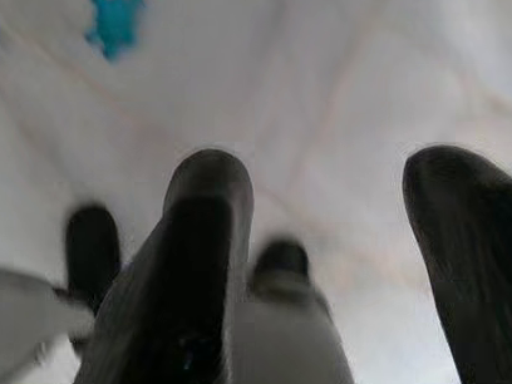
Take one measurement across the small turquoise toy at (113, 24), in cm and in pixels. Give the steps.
Physical size ~ 5.5 cm
Edges: (94, 22), (137, 27)
Apparent size = sqrt((137 - 94)**2 + (27 - 22)**2) = 43 px
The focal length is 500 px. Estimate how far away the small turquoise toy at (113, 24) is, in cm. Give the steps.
Depth = focal length * physical size / apparent size = 500 * 5.5 / 43 = 64.0 cm
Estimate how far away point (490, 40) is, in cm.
62.9
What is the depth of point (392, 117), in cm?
63.4
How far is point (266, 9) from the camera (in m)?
0.66
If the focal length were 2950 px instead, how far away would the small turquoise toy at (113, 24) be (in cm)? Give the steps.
Depth = focal length * physical size / apparent size = 2950 * 5.5 / 43 = 377.3 cm
